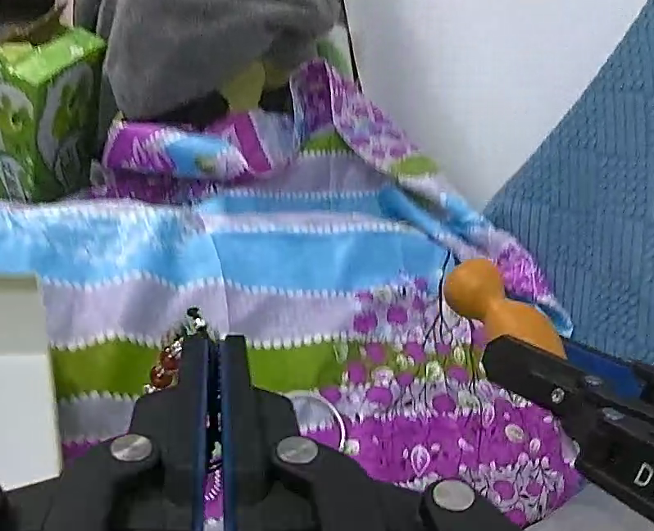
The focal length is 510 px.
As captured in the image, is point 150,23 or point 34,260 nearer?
point 34,260

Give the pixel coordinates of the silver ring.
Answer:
[320,412]

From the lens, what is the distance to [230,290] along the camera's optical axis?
41.8 cm

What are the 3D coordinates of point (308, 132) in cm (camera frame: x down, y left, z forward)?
(-18.2, 2.2, 67.8)

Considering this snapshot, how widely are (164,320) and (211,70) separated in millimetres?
387

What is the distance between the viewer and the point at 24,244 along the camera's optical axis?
1.178 feet

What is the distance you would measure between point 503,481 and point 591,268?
232mm

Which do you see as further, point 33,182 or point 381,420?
point 33,182

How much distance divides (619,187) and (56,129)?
0.789 metres

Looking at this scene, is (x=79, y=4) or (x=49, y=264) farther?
(x=79, y=4)

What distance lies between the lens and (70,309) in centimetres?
35.3

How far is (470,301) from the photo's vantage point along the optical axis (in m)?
0.206

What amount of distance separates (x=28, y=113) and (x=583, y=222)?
74.2cm

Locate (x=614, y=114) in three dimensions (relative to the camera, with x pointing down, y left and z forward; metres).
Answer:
(-0.142, -0.307, 0.444)

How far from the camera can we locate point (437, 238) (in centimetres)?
58.7

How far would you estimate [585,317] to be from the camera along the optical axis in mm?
498

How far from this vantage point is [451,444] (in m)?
0.431

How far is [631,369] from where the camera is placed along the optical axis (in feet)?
0.570

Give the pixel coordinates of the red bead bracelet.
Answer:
(165, 377)
